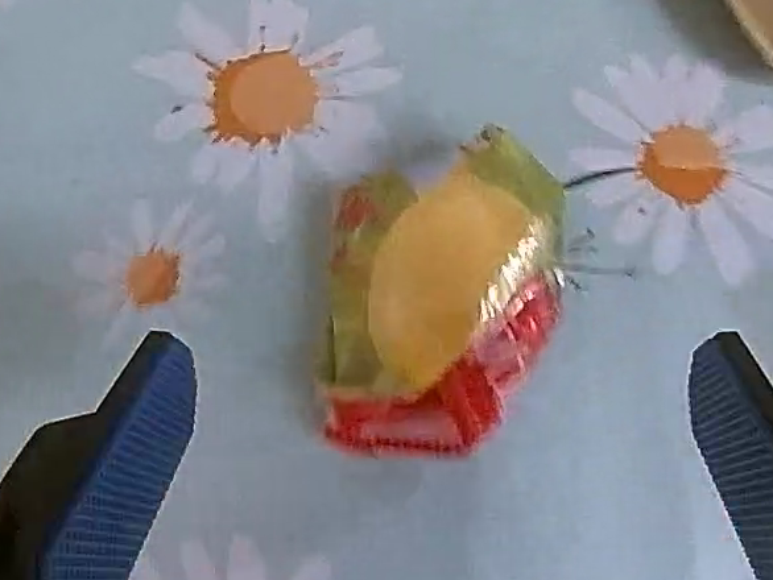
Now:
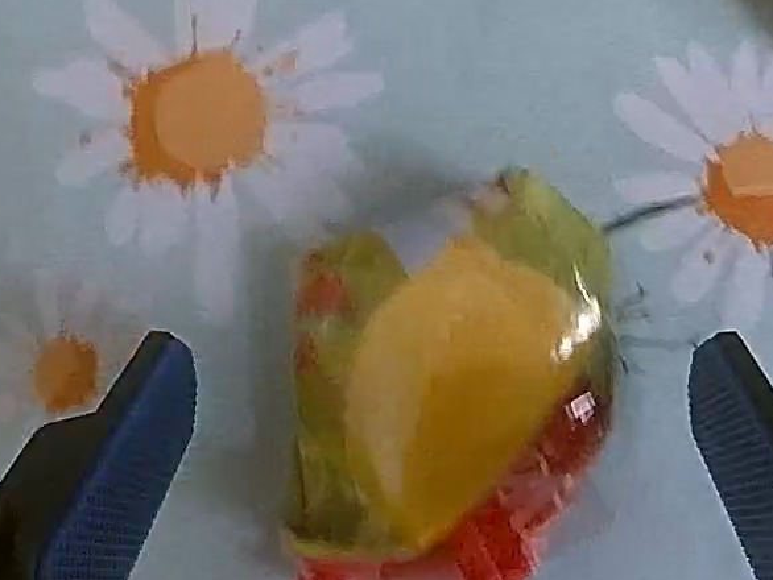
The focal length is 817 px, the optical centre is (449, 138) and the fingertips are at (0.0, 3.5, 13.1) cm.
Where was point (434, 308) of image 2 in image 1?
[436, 220]
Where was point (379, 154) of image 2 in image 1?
[398, 125]
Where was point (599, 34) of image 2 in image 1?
[564, 46]
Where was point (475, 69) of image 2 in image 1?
[471, 67]
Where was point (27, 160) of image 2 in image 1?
[129, 121]
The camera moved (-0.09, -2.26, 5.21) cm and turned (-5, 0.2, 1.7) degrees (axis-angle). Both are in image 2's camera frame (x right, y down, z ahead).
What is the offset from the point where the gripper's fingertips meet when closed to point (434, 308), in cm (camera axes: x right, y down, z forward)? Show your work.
Same point in image 1: (436, 220)
Lens distortion: small
With the camera's turn undone = (436, 220) rotated by (5, -0.2, -1.7) degrees = (435, 149)
Parallax in y = 149 - 308 = -159 px
Pixels from centre = 149 - 138 = 11 px
Depth = (focal length × move down - pixels from centre × move ahead) / parallax = (817 × (-2.26) - 11 × 5.21) / (-159) = (-1846.42 - 57.31) / (-159) = -1903.73 / (-159) = 12.0 cm
Right of the camera = (x - centre x) × depth / focal length = (434 - 449) × 12.0 / 817 = -0.2 cm
Down from the camera = (y - centre y) × depth / focal length = (308 - 138) × 12.0 / 817 = 2.5 cm
Offset = (right, down, depth) - fingertips = (-0.2, 2.5, 12.0) - (0.0, 3.5, 13.1) = (-0.2, -1.0, -1.1) cm
Between the fingers? maybe
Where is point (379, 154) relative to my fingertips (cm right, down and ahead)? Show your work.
Same point in image 1: (398, 125)
Lens distortion: small
With the camera's turn undone = (398, 125) rotated by (5, -0.2, -1.7) degrees = (393, 55)
Parallax in y = 55 - 154 = -99 px
Pixels from centre = 55 - 138 = -83 px
Depth = (focal length × move down - pixels from centre × move ahead) / parallax = (817 × (-2.26) - (-83) × 5.21) / (-99) = (-1846.42 - (-432.43)) / (-99) = -1413.99 / (-99) = 14.3 cm
Right of the camera = (x - centre x) × depth / focal length = (379 - 449) × 14.3 / 817 = -1.2 cm
Down from the camera = (y - centre y) × depth / focal length = (154 - 138) × 14.3 / 817 = 0.3 cm
Offset = (right, down, depth) - fingertips = (-1.2, 0.3, 14.3) - (0.0, 3.5, 13.1) = (-1.2, -3.2, 1.2) cm
Between the fingers? no
